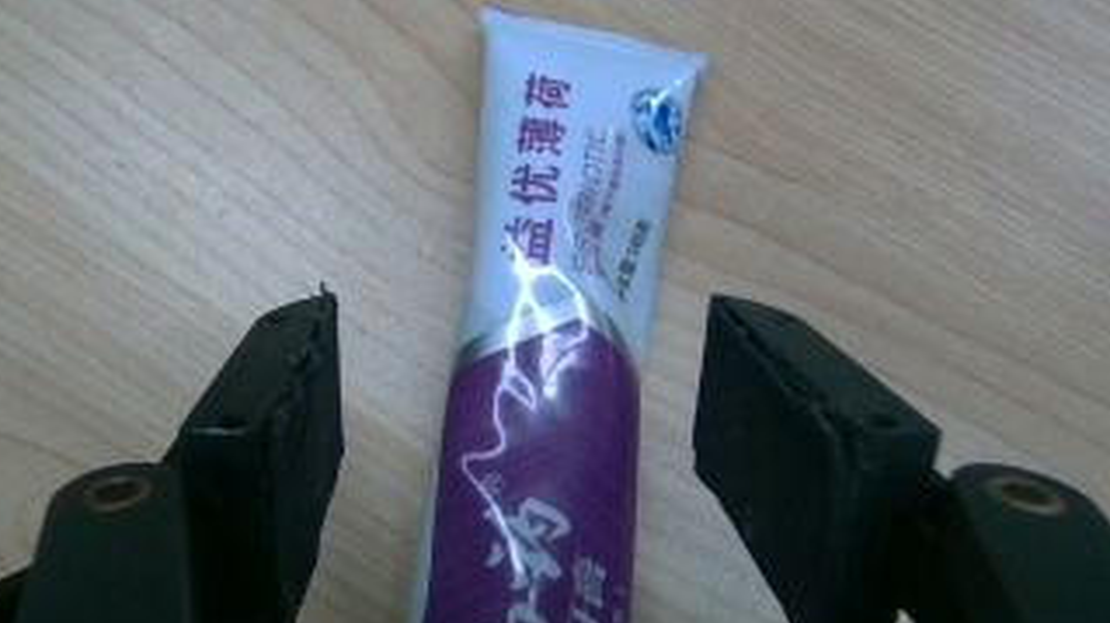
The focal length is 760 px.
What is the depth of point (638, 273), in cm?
13.7
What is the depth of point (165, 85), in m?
0.157
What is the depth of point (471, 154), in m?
0.153
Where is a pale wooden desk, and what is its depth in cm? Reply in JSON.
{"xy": [944, 95], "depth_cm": 15.8}
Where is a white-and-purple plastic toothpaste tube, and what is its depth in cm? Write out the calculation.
Pixel: (551, 408)
Edge pixels: (455, 364), (638, 387)
Span in the image = sqrt((638 - 455)**2 + (387 - 364)**2) = 184 px
Physical span ~ 3.0 cm
Depth = focal length * physical span / span in the image = 760 * 3.0 / 184 = 12.4 cm
